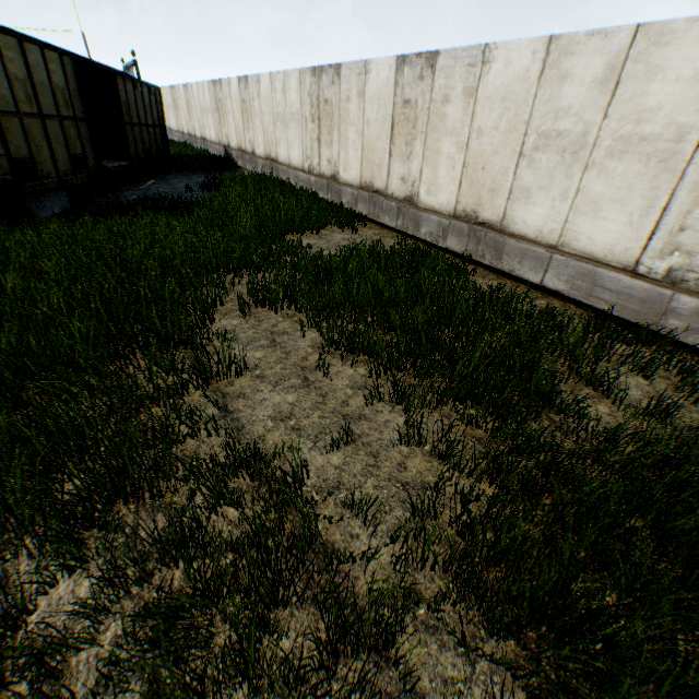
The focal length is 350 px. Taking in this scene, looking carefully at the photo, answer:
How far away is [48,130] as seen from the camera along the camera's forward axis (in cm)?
951

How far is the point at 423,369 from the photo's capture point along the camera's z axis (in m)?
4.53

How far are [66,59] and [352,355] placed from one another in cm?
1315

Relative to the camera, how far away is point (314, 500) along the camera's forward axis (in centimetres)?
289

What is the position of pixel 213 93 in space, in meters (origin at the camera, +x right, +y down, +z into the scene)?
(-7.17, -13.51, 18.44)

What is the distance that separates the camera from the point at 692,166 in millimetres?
4473

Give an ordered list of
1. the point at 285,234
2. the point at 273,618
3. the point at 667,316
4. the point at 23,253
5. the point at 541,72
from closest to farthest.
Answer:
1. the point at 273,618
2. the point at 667,316
3. the point at 541,72
4. the point at 23,253
5. the point at 285,234

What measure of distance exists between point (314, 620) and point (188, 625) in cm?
80

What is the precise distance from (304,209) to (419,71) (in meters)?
4.19

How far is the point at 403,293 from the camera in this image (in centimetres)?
608

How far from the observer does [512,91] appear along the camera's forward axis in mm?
6027

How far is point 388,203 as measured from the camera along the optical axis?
30.9 feet

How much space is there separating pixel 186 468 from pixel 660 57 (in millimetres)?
7274

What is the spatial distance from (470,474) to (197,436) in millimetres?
2626

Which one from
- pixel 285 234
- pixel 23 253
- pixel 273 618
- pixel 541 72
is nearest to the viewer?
pixel 273 618

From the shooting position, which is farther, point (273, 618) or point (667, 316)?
point (667, 316)

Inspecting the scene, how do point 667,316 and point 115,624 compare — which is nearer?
point 115,624

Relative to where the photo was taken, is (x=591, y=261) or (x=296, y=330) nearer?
(x=296, y=330)

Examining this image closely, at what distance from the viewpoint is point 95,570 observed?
97.4 inches

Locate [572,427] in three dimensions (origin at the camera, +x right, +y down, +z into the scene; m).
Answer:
(2.20, 0.77, 3.45)

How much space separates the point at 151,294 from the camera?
5.35 metres

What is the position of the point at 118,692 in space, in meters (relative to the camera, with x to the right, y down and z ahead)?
(-1.30, 1.93, 1.97)

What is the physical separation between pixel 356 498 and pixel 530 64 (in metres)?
7.11
